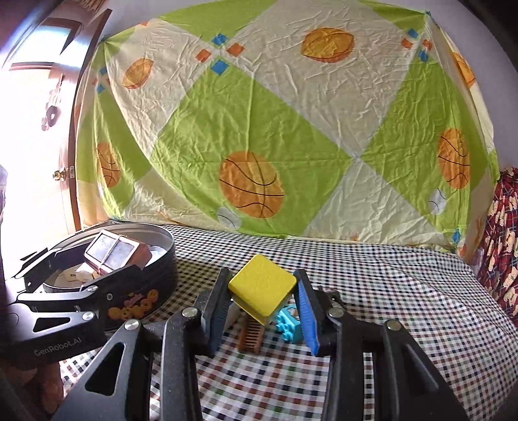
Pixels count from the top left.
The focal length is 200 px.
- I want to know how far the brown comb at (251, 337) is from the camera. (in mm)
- Maybe 188 millimetres.
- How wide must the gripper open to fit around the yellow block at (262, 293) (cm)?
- I'd estimate 3.1 centimetres.
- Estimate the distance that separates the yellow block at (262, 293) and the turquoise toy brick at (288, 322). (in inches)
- 4.7 inches or so.
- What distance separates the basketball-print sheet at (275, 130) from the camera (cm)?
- Close to 40.3 centimetres.
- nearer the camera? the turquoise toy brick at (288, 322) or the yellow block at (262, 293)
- The yellow block is in front.
